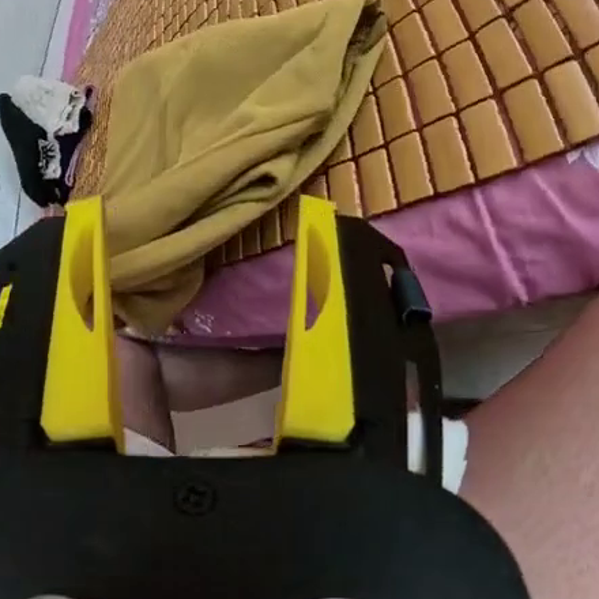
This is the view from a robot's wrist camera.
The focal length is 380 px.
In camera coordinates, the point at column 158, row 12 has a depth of 0.492 meters.
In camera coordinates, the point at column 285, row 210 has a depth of 0.282 meters.
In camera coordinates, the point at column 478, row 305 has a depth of 0.220 meters.
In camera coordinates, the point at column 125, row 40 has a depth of 0.613 meters.
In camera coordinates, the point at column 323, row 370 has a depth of 0.077 meters.
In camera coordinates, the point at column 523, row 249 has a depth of 0.186 meters.
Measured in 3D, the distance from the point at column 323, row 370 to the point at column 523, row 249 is 0.160 meters.
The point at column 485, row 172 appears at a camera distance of 0.181 meters.
